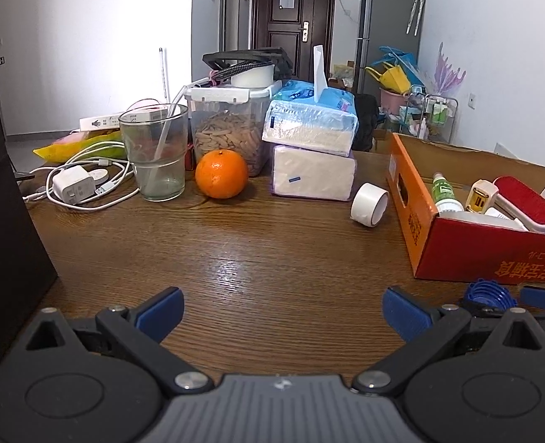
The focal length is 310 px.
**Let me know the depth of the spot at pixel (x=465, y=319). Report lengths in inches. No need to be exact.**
3

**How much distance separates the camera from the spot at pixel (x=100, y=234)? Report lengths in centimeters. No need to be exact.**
31

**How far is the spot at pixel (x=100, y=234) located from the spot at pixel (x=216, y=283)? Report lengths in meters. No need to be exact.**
0.16

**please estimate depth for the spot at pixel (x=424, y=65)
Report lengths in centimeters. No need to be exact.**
223

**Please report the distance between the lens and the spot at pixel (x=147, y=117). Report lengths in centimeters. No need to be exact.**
36

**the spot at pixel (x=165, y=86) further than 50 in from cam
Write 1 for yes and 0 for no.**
1

